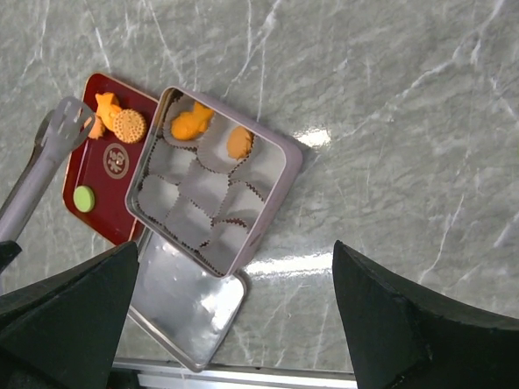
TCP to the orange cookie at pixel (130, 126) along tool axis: 32.5 cm
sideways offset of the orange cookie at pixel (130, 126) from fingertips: left by 16.3 cm
